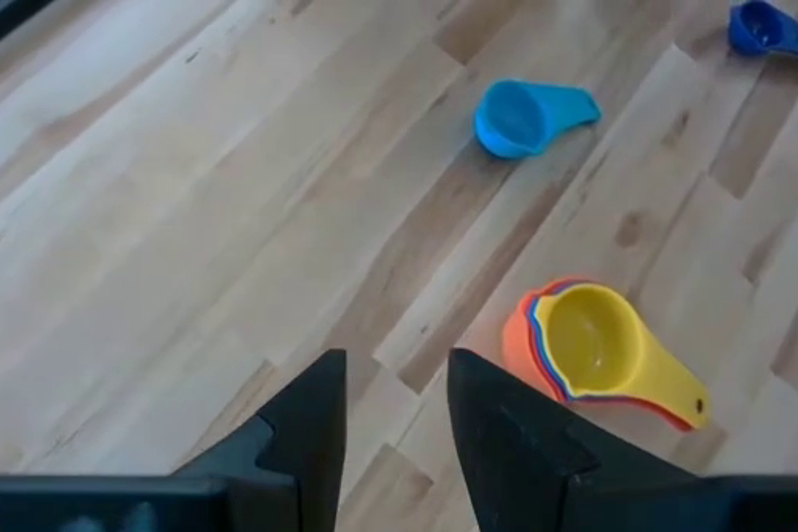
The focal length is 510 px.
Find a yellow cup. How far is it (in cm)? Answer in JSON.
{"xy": [603, 348], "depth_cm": 34.9}
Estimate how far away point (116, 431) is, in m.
0.326
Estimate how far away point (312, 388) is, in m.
0.084
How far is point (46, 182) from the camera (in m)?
0.357
